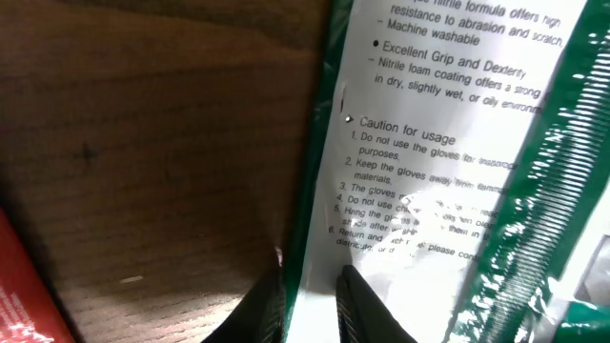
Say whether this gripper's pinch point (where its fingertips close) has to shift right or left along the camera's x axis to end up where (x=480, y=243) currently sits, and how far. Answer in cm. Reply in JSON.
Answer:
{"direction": "right", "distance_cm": 5.4}

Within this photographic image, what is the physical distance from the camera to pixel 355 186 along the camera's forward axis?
0.284 ft

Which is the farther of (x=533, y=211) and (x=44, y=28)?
(x=533, y=211)

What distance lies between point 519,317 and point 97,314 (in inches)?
5.18

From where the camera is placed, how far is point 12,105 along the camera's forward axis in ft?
0.207

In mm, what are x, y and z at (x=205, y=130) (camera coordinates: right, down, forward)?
(-25, -10, 76)

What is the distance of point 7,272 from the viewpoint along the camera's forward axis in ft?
0.222

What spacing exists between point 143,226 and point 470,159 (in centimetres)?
8.9

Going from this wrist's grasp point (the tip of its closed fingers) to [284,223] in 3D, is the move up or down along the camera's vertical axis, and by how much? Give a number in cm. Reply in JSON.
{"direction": "up", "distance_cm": 1.9}

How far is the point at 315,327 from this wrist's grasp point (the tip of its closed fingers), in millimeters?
18

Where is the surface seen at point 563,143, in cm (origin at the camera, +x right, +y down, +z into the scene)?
(7.1, -0.8, 8.5)

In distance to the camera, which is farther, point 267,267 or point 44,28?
point 267,267

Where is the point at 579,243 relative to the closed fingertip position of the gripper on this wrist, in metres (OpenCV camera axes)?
(0.086, -0.011, 0.001)

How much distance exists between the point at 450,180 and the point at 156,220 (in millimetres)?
80

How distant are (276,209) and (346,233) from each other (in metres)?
0.022

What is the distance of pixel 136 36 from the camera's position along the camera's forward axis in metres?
0.066

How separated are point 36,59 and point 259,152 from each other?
50 millimetres

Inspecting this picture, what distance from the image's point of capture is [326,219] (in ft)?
0.292

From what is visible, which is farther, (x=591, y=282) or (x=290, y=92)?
(x=591, y=282)

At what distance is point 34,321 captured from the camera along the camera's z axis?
0.235 feet

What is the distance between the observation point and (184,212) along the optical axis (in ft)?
0.265

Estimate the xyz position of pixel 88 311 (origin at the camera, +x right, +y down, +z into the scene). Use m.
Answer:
(-0.058, 0.037, 0.081)

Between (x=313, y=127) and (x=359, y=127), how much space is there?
0.49 inches

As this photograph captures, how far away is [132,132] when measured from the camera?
71 millimetres

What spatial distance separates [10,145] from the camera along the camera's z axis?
6.5 centimetres
